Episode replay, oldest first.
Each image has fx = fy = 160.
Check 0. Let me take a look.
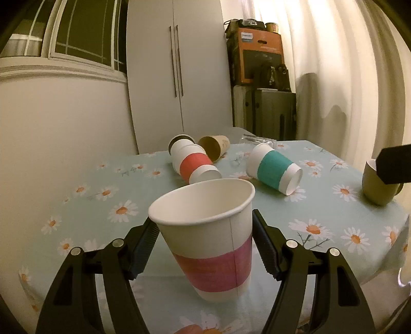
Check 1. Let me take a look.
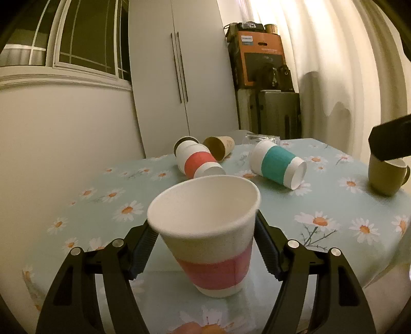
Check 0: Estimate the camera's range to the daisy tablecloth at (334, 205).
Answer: About 20.2 cm.
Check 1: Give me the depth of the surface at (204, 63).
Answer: About 126.1 cm.
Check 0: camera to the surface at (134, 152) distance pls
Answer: About 153.3 cm.
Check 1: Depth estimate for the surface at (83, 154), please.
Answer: About 68.3 cm.
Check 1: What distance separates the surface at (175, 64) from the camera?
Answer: About 124.9 cm.
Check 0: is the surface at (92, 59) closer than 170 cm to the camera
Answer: Yes.
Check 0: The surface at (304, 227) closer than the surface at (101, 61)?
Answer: Yes.
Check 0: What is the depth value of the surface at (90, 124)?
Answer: About 76.3 cm.
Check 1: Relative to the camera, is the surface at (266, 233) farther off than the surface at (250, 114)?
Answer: No.
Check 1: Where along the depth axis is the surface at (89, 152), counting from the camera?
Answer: About 73.9 cm.
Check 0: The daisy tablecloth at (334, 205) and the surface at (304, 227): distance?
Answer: About 8.8 cm.
